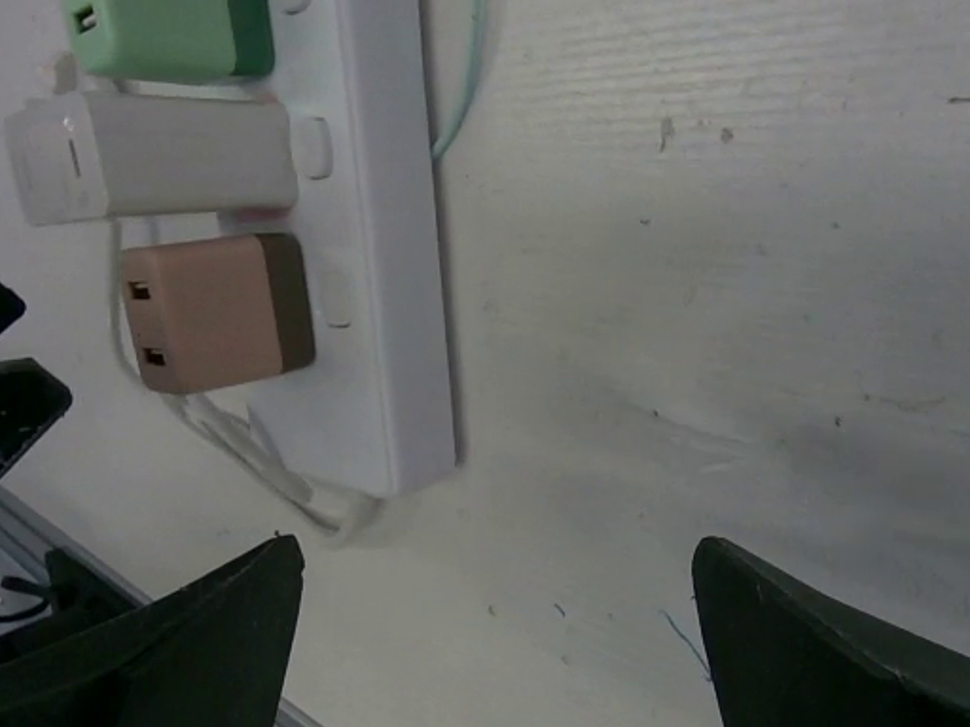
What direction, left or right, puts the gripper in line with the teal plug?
left
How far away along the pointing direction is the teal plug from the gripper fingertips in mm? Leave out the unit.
120
